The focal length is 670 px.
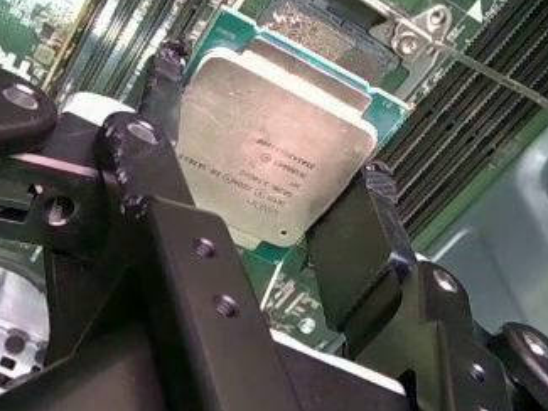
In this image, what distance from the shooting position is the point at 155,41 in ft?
0.78

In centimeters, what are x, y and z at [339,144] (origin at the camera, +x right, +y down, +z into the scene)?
(1.4, -1.4, 15.1)

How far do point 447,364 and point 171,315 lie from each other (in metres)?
0.04

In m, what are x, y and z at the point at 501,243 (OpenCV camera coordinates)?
(0.084, 0.014, 0.258)

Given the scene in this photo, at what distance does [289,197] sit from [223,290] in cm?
7.9

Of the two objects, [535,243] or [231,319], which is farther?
[535,243]

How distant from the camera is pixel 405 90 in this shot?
25.0 cm

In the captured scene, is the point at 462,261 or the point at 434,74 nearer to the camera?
the point at 434,74

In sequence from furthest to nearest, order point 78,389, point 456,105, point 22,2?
point 456,105 → point 22,2 → point 78,389

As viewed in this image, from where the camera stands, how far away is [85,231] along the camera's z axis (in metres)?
0.11

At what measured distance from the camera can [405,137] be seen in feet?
0.86

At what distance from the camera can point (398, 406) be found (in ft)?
0.31

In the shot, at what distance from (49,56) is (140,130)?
5.73 inches

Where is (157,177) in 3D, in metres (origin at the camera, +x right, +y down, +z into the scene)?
(-0.018, -0.004, 0.103)

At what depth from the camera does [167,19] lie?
0.761 ft

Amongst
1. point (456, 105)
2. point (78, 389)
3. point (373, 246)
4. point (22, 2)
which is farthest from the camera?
point (456, 105)

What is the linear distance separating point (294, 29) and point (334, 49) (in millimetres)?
17

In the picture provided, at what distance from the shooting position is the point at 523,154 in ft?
0.88

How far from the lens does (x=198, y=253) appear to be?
0.09m

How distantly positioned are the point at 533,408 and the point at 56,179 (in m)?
0.09

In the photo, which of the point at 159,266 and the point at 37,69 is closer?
the point at 159,266

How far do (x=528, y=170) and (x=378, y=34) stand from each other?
82 millimetres

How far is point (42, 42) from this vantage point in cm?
23.7
